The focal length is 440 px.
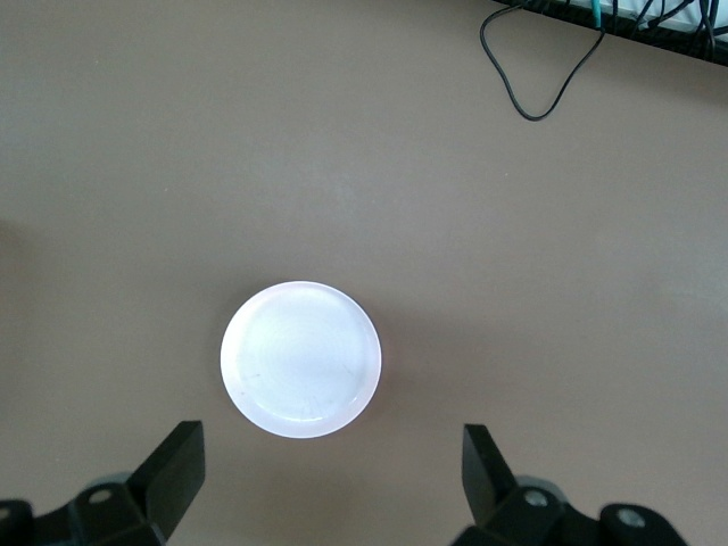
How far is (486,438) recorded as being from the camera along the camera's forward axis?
0.13 m

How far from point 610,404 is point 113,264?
62.4cm

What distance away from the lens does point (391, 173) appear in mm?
515

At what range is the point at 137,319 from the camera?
1.700ft

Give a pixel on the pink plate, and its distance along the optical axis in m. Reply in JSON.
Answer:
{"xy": [300, 358], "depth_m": 0.520}

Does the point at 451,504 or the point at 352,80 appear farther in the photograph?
the point at 451,504

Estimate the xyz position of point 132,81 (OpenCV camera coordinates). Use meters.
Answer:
(-0.268, -0.222, 0.499)

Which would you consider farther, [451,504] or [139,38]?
[451,504]

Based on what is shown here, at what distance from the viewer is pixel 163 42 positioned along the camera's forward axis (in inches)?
19.58

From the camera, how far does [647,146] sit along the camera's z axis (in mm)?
521

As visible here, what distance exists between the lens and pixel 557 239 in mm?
525

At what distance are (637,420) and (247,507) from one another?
496mm

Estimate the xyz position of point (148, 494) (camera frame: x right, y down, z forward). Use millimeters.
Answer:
(-57, 57, 113)

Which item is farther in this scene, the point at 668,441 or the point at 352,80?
the point at 668,441

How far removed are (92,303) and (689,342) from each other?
72.5 cm

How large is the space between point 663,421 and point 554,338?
178 mm

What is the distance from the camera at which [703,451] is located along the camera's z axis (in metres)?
0.55

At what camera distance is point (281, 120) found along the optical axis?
507mm
